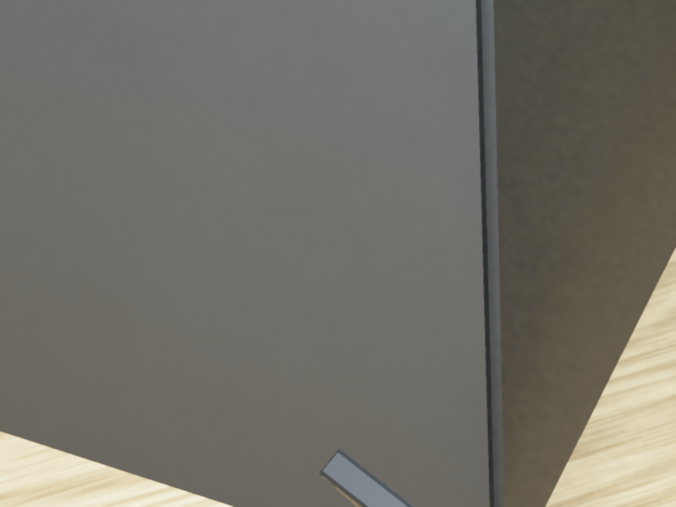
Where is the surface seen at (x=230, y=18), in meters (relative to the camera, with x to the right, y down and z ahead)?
(-0.030, -0.065, 0.733)

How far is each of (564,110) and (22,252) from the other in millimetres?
186

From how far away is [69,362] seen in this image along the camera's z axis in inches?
34.68

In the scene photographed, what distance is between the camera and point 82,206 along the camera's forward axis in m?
0.820

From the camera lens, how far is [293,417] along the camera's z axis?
0.849 metres

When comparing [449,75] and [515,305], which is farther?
[515,305]

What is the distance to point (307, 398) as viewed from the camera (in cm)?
83.9

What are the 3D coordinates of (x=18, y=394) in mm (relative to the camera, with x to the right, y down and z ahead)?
(-109, 48, 907)

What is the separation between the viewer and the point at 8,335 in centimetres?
88.5

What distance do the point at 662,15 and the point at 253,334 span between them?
0.558ft

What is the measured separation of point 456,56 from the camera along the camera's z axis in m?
0.706

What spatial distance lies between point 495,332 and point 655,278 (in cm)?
18.5

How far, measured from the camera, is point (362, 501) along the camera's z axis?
663 mm

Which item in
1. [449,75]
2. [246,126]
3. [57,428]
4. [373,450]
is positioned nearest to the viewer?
[449,75]

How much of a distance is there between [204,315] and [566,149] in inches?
4.97

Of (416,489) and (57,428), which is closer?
(416,489)

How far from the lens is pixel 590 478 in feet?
2.947

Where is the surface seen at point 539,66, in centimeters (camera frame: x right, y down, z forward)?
(5.7, -5.3, 74.7)

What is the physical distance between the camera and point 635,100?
859 mm

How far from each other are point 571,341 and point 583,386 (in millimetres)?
36

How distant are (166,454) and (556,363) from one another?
0.452 ft

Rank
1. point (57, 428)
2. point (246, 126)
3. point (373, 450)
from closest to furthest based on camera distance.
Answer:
1. point (246, 126)
2. point (373, 450)
3. point (57, 428)
